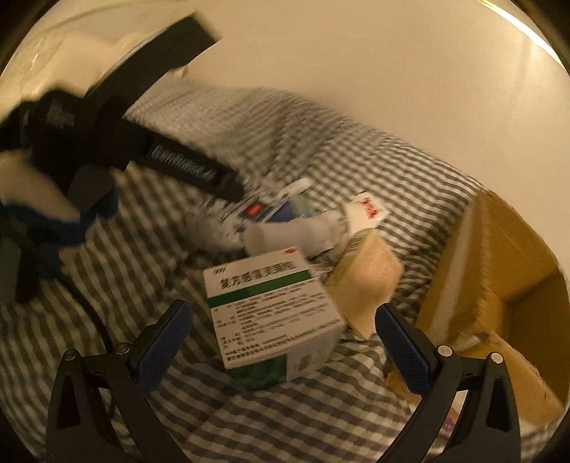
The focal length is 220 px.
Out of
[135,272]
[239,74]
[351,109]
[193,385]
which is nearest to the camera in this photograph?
[193,385]

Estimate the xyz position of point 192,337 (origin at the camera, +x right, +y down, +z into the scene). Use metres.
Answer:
(-0.088, 0.093, 0.179)

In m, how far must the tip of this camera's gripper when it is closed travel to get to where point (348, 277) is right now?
0.091

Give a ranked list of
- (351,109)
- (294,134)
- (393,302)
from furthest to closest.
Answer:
(351,109), (294,134), (393,302)

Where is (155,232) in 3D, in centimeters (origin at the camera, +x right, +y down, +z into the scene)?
(-14.5, -0.7, 21.4)

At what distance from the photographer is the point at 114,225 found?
0.606 feet

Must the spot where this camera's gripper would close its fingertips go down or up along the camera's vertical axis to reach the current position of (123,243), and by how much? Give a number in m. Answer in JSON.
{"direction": "up", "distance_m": 0.032}

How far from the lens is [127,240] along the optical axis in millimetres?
190

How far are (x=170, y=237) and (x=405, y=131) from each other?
0.475 meters

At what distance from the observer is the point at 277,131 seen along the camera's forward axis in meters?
0.377

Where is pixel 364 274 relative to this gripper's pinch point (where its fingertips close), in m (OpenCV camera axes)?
(0.077, -0.001, 0.078)

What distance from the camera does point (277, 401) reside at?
145 millimetres

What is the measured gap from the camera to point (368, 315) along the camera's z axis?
20.0cm

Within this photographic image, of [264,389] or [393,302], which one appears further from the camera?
[393,302]

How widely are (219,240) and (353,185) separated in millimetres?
242

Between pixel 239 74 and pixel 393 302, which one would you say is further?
pixel 239 74

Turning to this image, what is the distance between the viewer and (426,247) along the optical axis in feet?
0.976

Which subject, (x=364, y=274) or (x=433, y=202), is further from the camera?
(x=433, y=202)

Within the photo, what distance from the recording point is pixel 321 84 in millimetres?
438

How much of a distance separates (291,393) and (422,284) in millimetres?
221

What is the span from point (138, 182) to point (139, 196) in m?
0.018

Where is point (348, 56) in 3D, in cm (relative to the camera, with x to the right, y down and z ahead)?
(14.2, -41.4, 35.6)

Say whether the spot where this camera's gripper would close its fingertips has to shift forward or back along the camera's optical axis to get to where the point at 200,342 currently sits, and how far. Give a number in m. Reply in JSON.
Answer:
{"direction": "forward", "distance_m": 0.049}

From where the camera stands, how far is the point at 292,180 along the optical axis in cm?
36.4

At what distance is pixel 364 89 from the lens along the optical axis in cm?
38.3

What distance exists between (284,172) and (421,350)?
13.37 inches

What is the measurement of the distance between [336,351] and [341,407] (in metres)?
0.059
